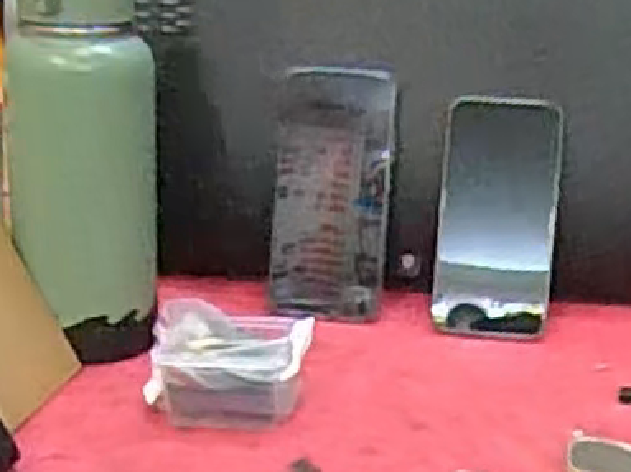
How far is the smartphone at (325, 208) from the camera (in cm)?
79.7
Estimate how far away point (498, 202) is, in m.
0.772
